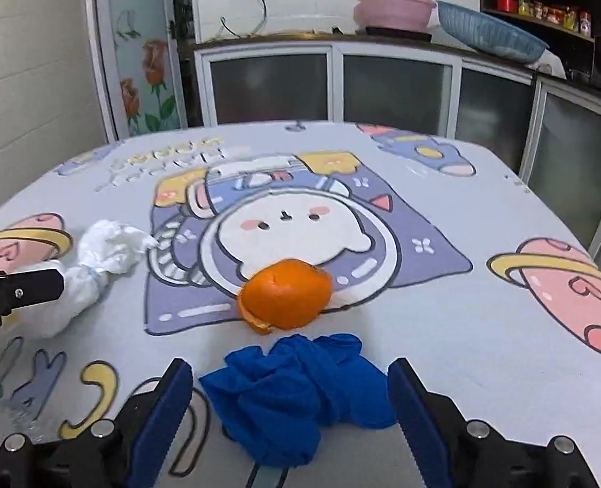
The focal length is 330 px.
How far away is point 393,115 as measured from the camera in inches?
46.87

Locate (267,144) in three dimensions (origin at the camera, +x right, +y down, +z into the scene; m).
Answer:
(-0.046, -0.142, 0.451)

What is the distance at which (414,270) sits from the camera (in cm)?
23.7

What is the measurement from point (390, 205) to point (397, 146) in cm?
18.7

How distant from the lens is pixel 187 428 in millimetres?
133

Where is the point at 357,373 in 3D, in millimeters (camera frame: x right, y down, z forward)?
(27, 59, 141)

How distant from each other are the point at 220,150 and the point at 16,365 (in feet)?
1.201

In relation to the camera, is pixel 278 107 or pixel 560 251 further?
pixel 278 107

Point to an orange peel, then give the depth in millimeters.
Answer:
(284, 300), 184 millimeters

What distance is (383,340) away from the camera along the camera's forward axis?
0.182 metres

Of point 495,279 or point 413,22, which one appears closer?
point 495,279

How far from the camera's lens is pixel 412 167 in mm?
399

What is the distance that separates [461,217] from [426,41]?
1.220 metres

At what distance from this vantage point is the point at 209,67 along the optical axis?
107.9 centimetres

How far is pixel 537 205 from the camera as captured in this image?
33.9cm

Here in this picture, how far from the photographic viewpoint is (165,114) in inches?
84.45

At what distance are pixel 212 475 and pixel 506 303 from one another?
0.716ft

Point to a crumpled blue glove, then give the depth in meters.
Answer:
(295, 400), 0.121 meters

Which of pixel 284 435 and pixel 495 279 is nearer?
pixel 284 435
